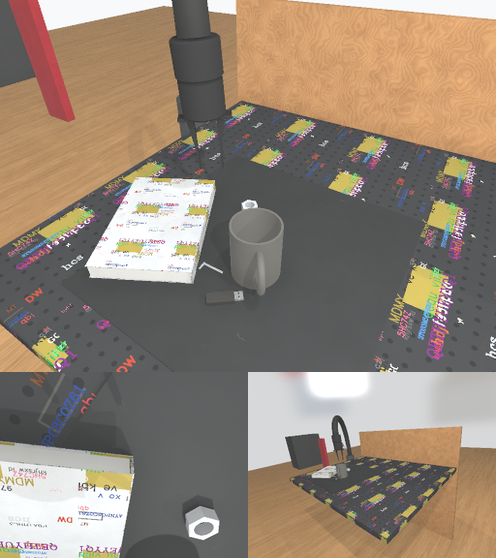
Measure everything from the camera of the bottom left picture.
1. Of the two, the nut at [204, 527] and the book at [17, 524], which is closest to the camera?
A. the nut
B. the book
B.
2. Which is farther out, the surface at [180, 488] or the surface at [66, 388]?
A. the surface at [180, 488]
B. the surface at [66, 388]
A.
3. camera to the surface at [242, 543] distance pls
A. 6cm
B. 11cm
C. 22cm
C.
4. Length of the straight line joining the nut at [204, 527] and the book at [17, 524]?
A. 15cm
B. 23cm
A.
5. The surface at [112, 391] is how far from the camera?
A. 15cm
B. 8cm
A.
